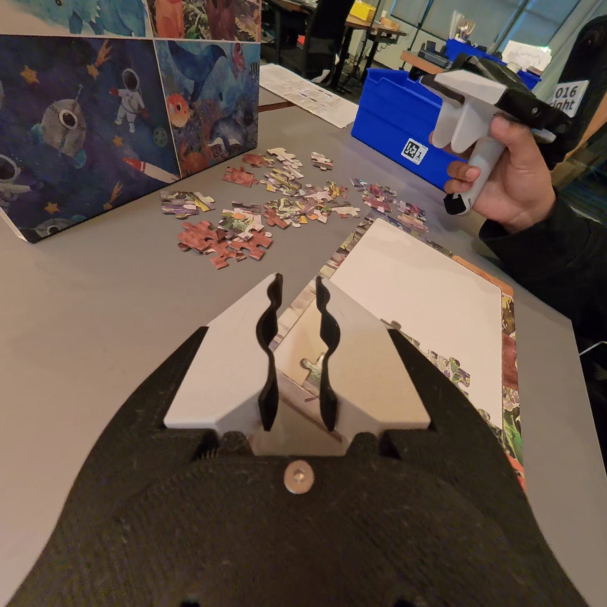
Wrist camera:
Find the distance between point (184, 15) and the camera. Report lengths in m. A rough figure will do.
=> about 0.21 metres
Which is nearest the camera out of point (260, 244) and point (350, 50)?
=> point (260, 244)
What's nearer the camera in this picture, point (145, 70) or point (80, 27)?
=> point (80, 27)
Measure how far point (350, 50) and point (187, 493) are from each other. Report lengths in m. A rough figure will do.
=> about 5.63 metres
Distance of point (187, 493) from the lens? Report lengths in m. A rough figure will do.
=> about 0.05 metres
